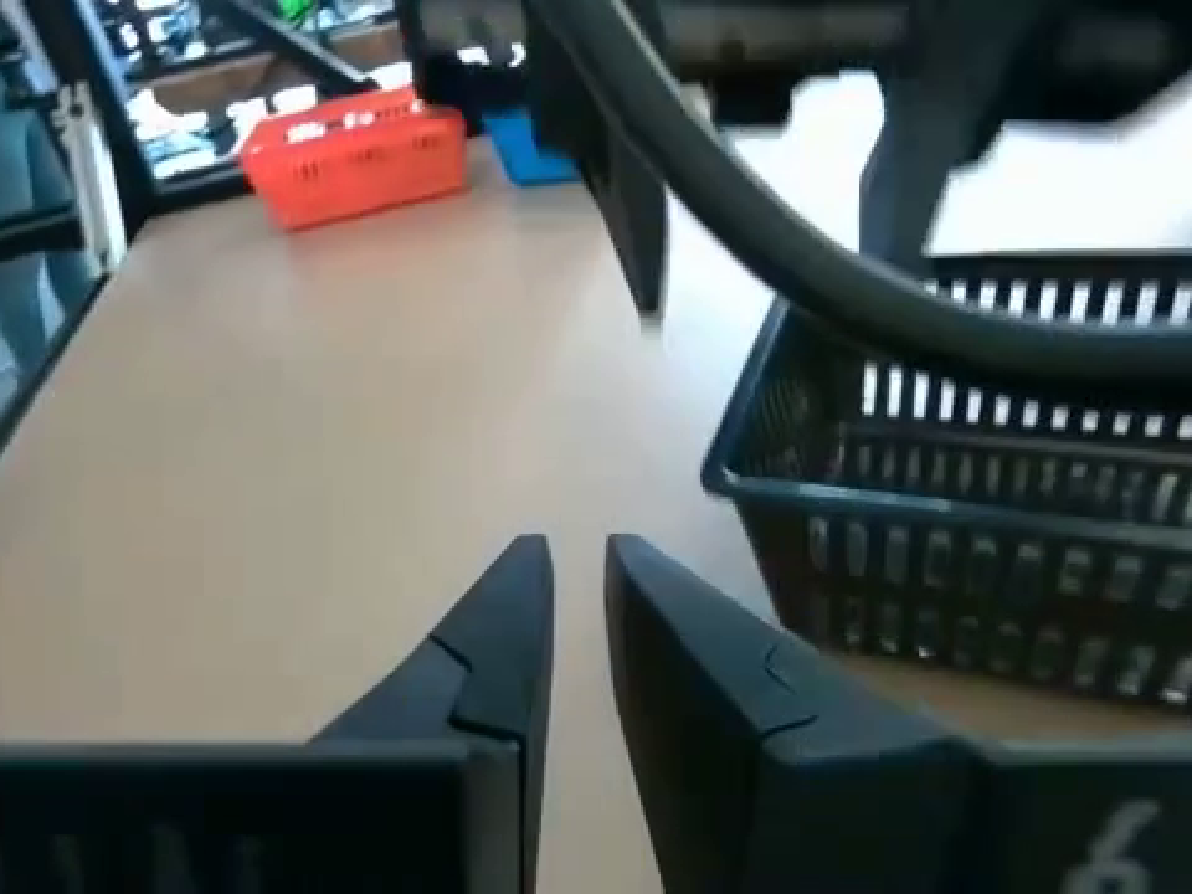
**Would the right arm have the shorter reach to the orange basket seen at <341, 160>, if arms stood at the photo's left and right edges?**
no

**Would the black basket seen at <1036, 542> be on the right or left hand side of a person looking over the camera's shoulder?**
right

